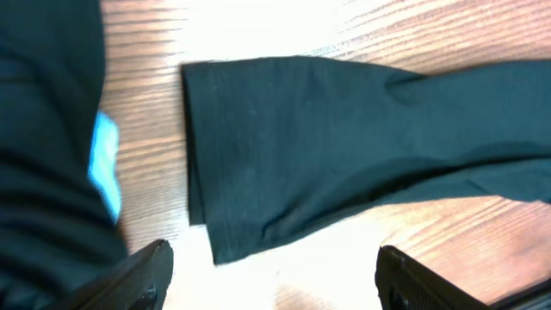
What is the projected distance from the fingertips to the black fabric at <330, 138> along the approach direction?
1: 33 cm
2: 17 cm
Answer: 2
Operator question: is the black fabric at <330, 138> to the gripper's left in this view?
1: No
2: Yes
Answer: 1
